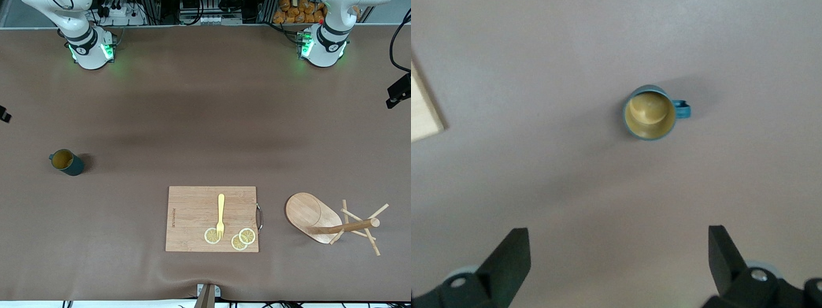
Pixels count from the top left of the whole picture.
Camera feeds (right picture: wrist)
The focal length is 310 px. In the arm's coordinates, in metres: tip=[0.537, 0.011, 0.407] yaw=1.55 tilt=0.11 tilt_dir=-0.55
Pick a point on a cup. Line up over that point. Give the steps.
Cup: pixel (649, 112)
Where the gripper would land: (644, 106)
Gap right in the image: about 0.010 m
Gap up in the image: about -0.012 m
Image right, in the arm's axes = (cos(yaw), sin(yaw)) = (cos(1.55), sin(1.55)) = (0.021, 1.000)
Image up, in the arm's axes = (-sin(yaw), cos(yaw)) = (-1.000, 0.021)
Move = gap right * image right + gap up * image up = 0.010 * (0.021, 1.000) + (-0.012) * (-1.000, 0.021) = (0.012, 0.010) m
New position = tip + move = (0.537, 0.011) + (0.012, 0.010) = (0.549, 0.021) m
Distance to move = sqrt(0.012^2 + 0.010^2) = 0.016 m
Lined up before moving (within 0.02 m)? 0.016 < 0.02, so yes
